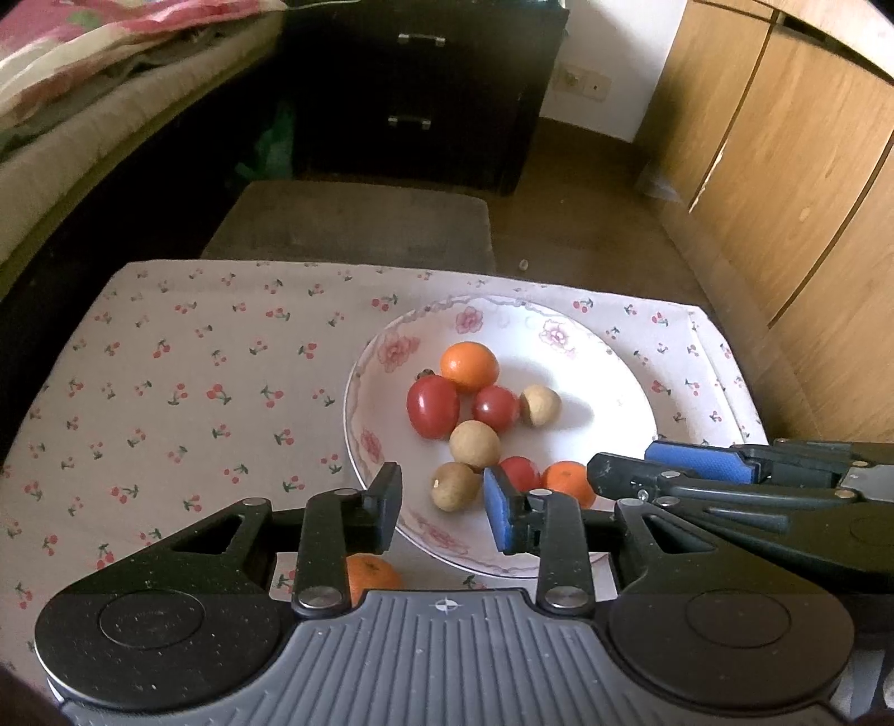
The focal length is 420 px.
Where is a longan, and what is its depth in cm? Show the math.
Pixel: (456, 486)
Endpoints: (449, 512), (461, 464)
Size in pixels = sqrt((461 - 449)**2 + (512 - 464)**2) = 49 px
Actual size ~ 2.6 cm
Depth = focal length * actual size / size in pixels = 420 * 2.6 / 49 = 22.3 cm
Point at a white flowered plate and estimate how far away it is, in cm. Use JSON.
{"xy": [609, 391], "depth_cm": 26.6}
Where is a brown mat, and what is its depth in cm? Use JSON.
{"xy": [358, 224], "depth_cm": 38.6}
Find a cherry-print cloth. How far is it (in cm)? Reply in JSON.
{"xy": [168, 402], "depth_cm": 23.2}
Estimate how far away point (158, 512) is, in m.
0.19
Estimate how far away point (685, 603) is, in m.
0.05
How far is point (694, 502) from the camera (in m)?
0.10
